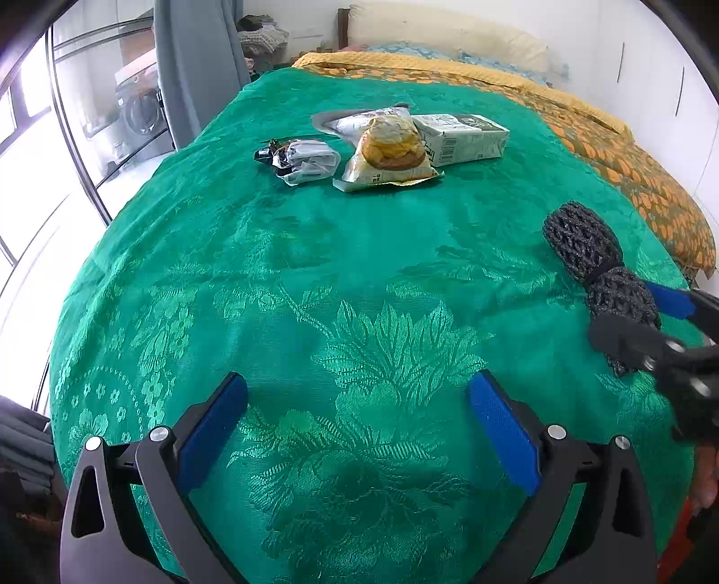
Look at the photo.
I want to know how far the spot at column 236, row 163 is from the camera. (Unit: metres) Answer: Its depth is about 0.244 metres.
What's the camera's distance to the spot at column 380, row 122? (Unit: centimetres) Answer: Maybe 18.0 centimetres.
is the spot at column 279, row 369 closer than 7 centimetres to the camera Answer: no
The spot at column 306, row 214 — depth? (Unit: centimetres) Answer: The depth is 18.4 centimetres.
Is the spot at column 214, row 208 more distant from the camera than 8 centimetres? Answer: yes
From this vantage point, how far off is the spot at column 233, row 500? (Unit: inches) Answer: I'd estimate 3.1 inches.
